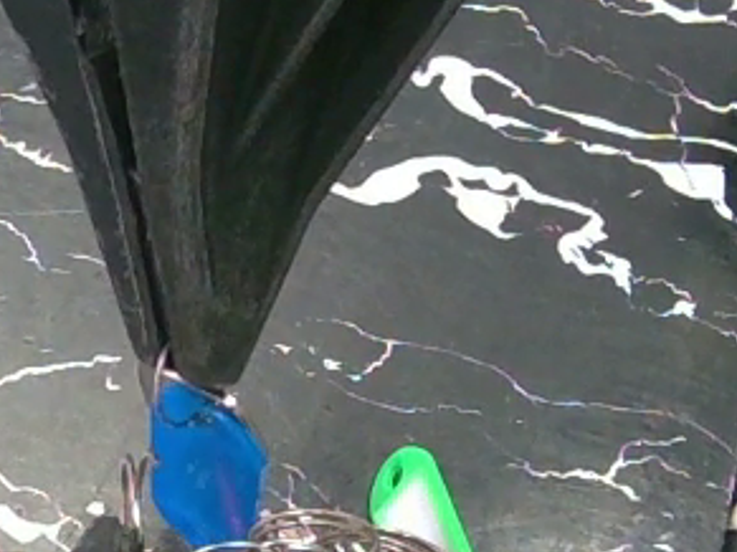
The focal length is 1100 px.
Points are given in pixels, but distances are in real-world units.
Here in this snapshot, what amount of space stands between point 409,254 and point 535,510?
8.1 cm

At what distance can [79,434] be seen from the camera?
27.1 cm

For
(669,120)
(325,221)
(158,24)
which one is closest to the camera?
(158,24)

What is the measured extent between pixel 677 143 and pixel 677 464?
0.348ft

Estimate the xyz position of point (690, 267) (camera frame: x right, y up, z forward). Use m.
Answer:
(0.086, 0.001, 0.325)

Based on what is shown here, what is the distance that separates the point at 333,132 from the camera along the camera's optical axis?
15.4cm

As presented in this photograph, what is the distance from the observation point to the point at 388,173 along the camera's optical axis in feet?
1.089

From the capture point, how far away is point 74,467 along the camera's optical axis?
266 millimetres

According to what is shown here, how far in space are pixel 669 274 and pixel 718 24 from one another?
0.333 feet

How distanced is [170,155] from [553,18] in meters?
0.269

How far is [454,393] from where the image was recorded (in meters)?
0.293

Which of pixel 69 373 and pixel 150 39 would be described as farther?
pixel 69 373

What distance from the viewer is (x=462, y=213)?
1.072 feet

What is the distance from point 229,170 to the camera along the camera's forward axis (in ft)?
0.450

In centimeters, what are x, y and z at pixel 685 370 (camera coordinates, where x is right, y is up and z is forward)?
(8.0, -2.6, 30.5)

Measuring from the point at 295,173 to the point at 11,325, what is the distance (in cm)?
16.2

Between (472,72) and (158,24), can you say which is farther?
(472,72)

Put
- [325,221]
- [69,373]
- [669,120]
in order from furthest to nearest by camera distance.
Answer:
[669,120] > [325,221] > [69,373]

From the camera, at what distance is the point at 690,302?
31.8 cm

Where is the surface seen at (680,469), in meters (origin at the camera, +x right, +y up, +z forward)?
(0.076, -0.049, 0.288)

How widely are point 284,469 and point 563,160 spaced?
131mm

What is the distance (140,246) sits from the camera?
0.141 meters

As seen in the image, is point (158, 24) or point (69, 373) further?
point (69, 373)
